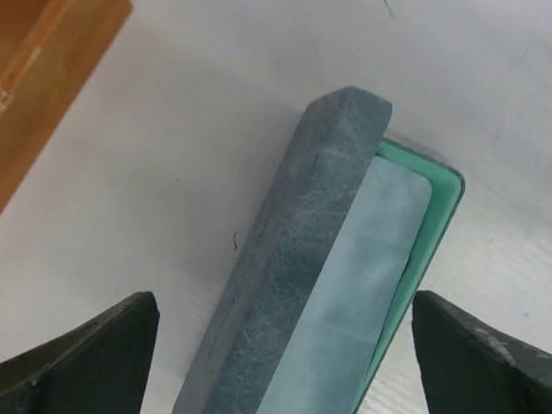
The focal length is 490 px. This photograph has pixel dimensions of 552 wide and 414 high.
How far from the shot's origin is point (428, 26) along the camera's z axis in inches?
9.19

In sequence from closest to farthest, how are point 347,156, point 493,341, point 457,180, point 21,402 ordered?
point 21,402 → point 493,341 → point 347,156 → point 457,180

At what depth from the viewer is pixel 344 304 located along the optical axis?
23.7cm

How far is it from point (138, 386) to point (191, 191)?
0.421ft

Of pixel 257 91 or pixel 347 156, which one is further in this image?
pixel 257 91

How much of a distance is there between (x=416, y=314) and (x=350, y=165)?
2.02 inches

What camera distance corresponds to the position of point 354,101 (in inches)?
6.16

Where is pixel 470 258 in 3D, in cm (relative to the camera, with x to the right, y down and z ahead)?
(9.7, 2.6, 23.8)

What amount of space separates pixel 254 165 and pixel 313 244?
0.293ft

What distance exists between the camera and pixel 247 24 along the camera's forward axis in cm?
23.6

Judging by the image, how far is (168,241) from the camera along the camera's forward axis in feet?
0.791

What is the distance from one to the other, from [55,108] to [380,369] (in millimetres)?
202

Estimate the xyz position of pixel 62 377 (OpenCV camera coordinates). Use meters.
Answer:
(-0.037, 0.030, 0.084)

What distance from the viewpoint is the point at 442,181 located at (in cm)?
23.1

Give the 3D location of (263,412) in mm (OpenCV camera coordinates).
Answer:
(-6, 98, 225)

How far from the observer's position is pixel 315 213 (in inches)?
6.19

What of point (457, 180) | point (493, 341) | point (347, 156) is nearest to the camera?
point (493, 341)

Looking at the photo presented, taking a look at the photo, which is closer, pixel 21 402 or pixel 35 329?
pixel 21 402

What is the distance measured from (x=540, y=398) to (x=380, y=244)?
16.9 cm

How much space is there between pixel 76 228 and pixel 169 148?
0.062 m

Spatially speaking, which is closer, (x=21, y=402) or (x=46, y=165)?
(x=21, y=402)

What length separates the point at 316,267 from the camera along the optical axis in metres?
0.159

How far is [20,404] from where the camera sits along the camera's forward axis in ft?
0.231
